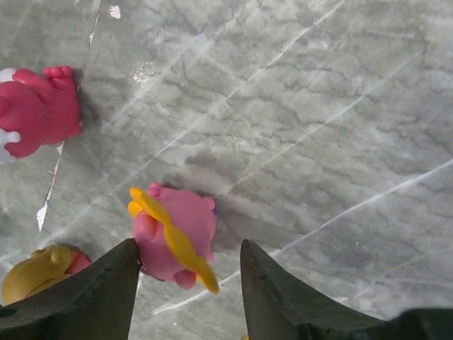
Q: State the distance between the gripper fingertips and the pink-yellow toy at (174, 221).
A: 0.013 m
